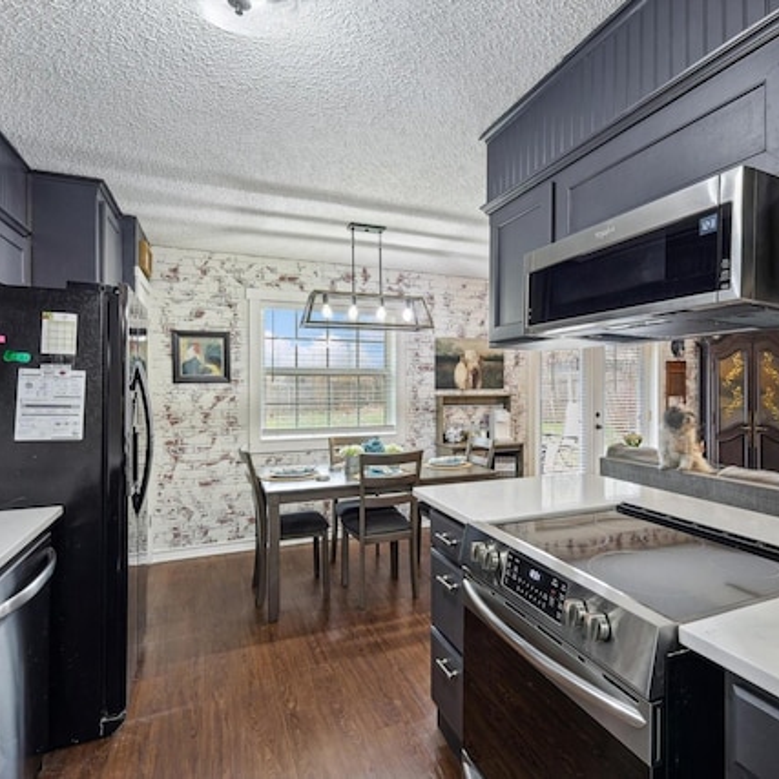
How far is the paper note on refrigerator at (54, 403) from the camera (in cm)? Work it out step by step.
Endpoints: (49, 364), (49, 441)
Physical size ≈ 28.4 cm
Size in pixels = 441 - 364 = 77 px
Focal length ≈ 560 px
Distance from the camera = focal length · physical size / size in pixels = 560 · 28.4 / 77 = 206.5 cm
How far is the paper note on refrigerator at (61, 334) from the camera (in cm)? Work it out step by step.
Endpoints: (59, 311), (59, 355)
Physical size ≈ 16.2 cm
Size in pixels = 355 - 311 = 44 px
Distance from the camera = focal length · physical size / size in pixels = 560 · 16.2 / 44 = 206.2 cm
